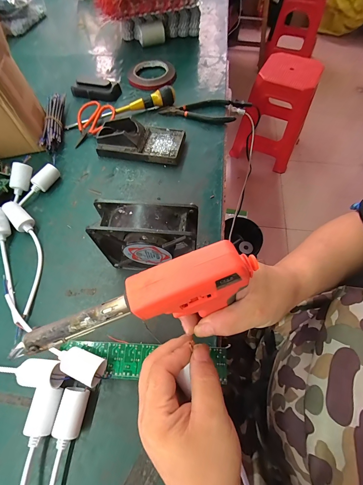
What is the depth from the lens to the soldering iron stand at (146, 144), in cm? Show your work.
Edges: (96, 136), (182, 149)
Actual span parallel to the image plane ≈ 16.6 cm
Span in the image = √((182 - 96)² + (149 - 136)²) = 87 px
Focal length ≈ 240 px
Depth = focal length × actual span / span in the image = 240 × 16.6 / 87 = 45.8 cm
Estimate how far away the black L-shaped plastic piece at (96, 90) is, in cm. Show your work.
Edges: (71, 86), (121, 93)
Actual span parallel to the image plane ≈ 11.6 cm
Span in the image = √((121 - 71)² + (93 - 86)²) = 50 px
Depth = focal length × actual span / span in the image = 240 × 11.6 / 50 = 55.7 cm
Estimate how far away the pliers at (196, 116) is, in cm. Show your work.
Edges: (167, 116), (234, 116)
Actual span parallel to the image plane ≈ 14.2 cm
Span in the image = 234 - 167 = 67 px
Depth = focal length × actual span / span in the image = 240 × 14.2 / 67 = 50.9 cm
